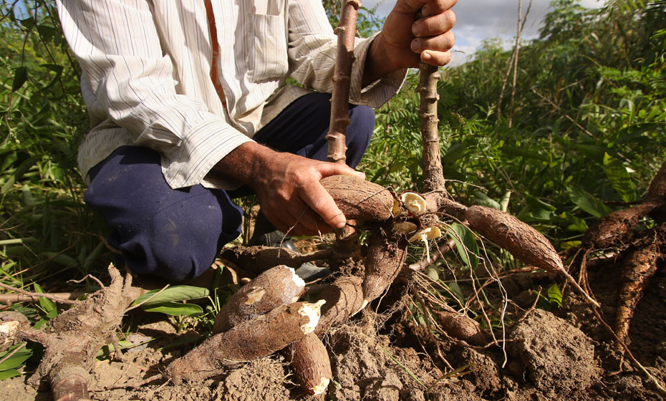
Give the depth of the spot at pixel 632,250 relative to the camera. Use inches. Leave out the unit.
23.9
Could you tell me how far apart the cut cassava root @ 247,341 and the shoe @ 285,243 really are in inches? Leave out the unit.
10.9
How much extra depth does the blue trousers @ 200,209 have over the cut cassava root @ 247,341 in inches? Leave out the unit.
3.7
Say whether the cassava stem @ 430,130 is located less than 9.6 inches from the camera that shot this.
no
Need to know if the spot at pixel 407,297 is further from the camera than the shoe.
no
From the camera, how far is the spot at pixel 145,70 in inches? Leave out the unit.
22.9
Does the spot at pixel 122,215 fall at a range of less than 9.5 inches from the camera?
no
